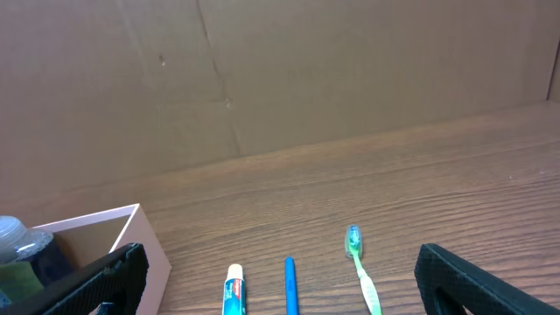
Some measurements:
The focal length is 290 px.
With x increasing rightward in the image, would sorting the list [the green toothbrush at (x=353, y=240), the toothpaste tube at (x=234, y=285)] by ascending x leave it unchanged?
no
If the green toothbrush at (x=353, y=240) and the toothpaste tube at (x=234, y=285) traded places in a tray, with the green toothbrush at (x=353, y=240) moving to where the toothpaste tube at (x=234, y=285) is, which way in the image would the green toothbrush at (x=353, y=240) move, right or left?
left
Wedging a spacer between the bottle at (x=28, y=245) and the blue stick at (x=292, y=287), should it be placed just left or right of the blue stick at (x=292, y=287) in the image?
left
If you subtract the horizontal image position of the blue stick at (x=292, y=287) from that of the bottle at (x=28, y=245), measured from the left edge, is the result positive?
no
